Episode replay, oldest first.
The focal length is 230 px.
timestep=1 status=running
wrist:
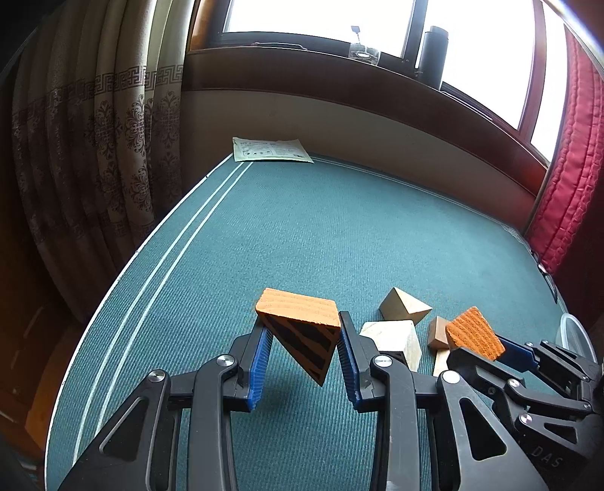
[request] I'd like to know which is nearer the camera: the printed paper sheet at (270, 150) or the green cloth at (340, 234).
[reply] the green cloth
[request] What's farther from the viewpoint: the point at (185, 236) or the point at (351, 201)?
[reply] the point at (351, 201)
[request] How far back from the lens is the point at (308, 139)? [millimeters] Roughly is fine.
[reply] 484 mm
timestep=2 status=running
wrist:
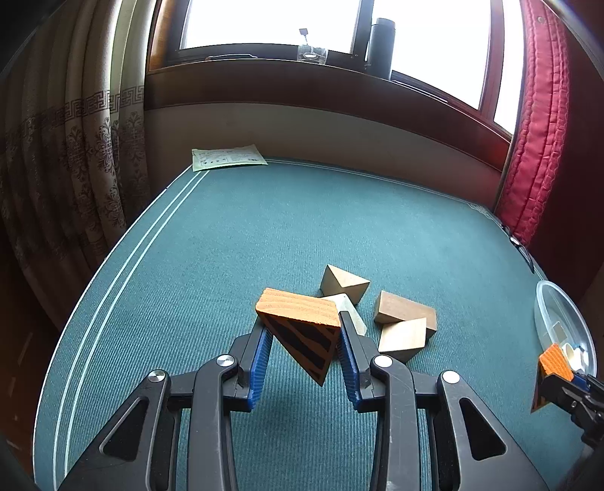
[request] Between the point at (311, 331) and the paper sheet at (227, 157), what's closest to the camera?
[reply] the point at (311, 331)
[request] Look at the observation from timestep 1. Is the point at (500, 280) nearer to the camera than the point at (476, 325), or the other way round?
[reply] the point at (476, 325)
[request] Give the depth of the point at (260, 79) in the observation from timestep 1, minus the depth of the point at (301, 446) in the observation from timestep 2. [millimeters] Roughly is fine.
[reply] 299 mm
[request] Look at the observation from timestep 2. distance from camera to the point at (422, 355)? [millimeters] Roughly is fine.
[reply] 169 mm
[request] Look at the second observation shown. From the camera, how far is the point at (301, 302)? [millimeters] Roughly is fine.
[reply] 113 mm
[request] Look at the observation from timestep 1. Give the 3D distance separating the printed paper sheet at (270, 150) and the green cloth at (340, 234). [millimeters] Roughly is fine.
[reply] 251 mm
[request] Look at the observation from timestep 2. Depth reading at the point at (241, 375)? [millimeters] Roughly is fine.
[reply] 74 mm
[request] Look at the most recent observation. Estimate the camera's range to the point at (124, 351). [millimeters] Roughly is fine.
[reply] 128 mm
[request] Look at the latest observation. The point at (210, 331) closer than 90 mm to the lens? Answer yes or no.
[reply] no
